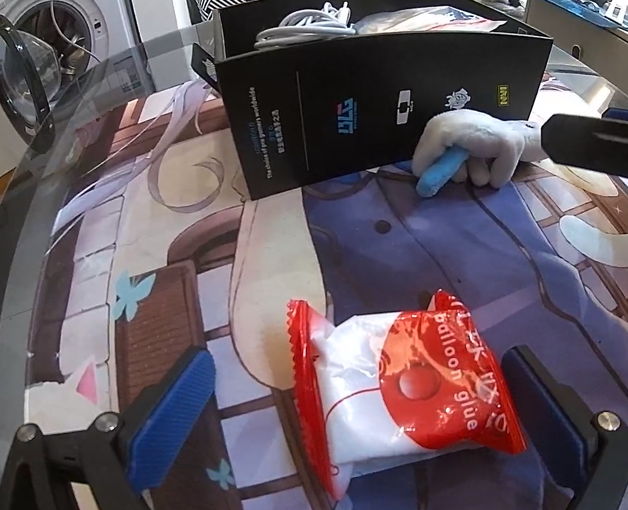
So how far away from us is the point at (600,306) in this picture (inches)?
4.4 inches.
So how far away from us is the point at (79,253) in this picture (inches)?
6.4 inches.
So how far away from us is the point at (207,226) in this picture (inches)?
6.4 inches.
